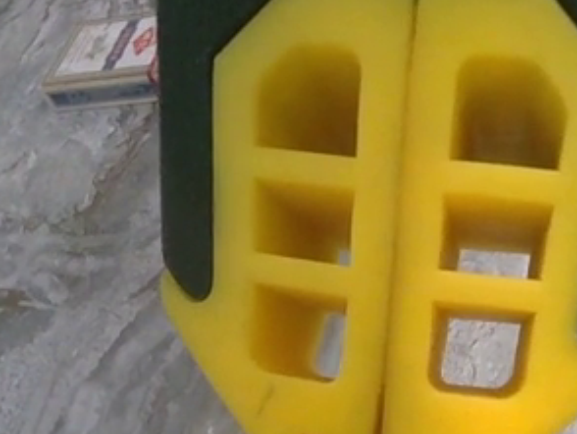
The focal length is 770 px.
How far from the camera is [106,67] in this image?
0.434 m

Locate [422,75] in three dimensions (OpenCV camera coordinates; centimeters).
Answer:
(1.3, -1.3, 7.4)

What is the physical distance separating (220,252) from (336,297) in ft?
0.043

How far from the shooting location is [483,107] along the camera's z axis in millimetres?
80

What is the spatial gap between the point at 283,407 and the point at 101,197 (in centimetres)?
32.1

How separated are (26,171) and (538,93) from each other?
38.3 centimetres

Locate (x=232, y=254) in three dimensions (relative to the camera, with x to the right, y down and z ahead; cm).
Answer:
(-0.6, 0.4, 8.2)

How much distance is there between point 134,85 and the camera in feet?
1.402

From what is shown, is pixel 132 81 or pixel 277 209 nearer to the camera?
pixel 277 209

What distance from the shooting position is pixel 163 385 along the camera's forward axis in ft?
0.972

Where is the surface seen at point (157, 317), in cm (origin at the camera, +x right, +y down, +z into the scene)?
(-5.4, 4.2, 32.2)

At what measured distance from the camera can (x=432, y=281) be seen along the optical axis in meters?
0.076

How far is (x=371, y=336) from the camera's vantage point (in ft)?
0.259

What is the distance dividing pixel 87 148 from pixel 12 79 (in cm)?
10.8

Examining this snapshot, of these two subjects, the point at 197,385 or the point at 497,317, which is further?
the point at 197,385

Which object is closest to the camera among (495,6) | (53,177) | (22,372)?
(495,6)

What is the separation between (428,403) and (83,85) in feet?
1.274

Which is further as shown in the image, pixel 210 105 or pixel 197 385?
pixel 197 385

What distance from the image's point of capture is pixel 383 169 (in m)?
0.076

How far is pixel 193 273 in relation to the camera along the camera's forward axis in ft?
0.274

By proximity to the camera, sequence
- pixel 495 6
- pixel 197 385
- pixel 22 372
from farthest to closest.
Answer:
pixel 22 372, pixel 197 385, pixel 495 6

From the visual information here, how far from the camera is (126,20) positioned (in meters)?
0.464
